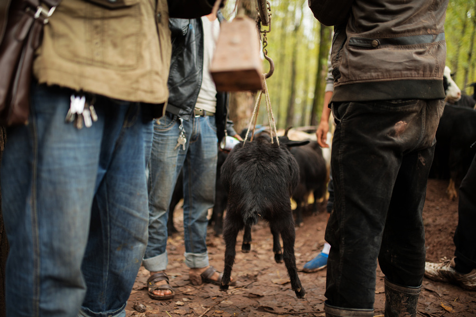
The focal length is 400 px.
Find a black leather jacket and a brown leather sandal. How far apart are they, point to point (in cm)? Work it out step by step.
Black leather jacket: pixel (191, 74), depth: about 197.8 cm
Brown leather sandal: pixel (160, 287), depth: about 197.1 cm
Offset across the image: about 105.3 cm
Depth offset = 197.8 - 197.1 = 0.7 cm
Total distance = sqrt(offset across the image^2 + depth offset^2) = sqrt(105.3^2 + 0.7^2) = 105.3 cm
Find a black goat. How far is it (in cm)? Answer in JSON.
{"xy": [263, 198], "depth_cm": 176.0}
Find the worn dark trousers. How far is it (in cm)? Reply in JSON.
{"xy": [379, 196], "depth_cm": 137.0}
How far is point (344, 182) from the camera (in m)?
1.398
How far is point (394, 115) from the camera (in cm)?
135.7
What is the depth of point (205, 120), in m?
2.146
